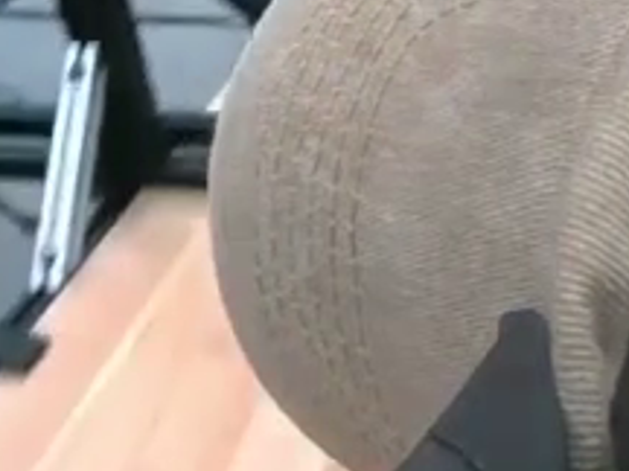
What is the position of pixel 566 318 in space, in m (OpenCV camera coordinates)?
(0.025, 0.008, 0.092)

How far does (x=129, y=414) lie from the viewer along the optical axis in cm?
50.6

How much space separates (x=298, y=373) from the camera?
131mm

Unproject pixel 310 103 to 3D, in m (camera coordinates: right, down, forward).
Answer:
(0.000, -0.017, 0.125)

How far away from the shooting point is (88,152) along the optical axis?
0.627 metres

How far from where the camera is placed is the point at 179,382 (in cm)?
52.0

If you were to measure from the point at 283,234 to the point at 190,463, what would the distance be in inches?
14.34

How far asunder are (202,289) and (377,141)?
472 millimetres

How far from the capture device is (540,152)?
0.340ft

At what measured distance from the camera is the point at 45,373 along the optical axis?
0.542m

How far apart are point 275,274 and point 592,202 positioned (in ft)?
0.163

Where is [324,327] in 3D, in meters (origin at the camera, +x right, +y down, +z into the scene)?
(0.002, 0.012, 0.128)

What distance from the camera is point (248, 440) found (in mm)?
477

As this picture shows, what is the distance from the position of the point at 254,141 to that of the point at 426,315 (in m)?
0.034

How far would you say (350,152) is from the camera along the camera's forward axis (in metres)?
0.121

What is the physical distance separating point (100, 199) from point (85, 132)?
0.183 feet

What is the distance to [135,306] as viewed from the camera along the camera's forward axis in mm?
577

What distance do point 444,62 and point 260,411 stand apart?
0.398 m
